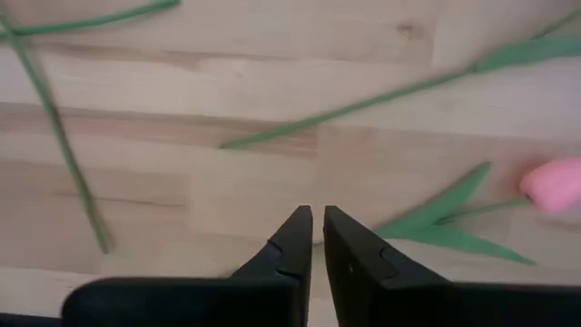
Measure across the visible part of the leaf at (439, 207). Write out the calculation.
Actual size ≈ 1.6 cm
Edge pixels: (433, 198), (444, 216)
Size in the image = √((444 - 433)² + (216 - 198)²) = 21 px
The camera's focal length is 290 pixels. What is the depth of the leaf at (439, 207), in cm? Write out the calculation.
Distance = focal length · actual size / size in the image = 290 · 1.6 / 21 = 22.1 cm
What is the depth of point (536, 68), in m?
0.207
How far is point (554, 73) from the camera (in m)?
0.207
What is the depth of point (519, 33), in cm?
20.4
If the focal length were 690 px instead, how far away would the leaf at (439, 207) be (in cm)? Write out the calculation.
Distance = focal length · actual size / size in the image = 690 · 1.6 / 21 = 52.6 cm
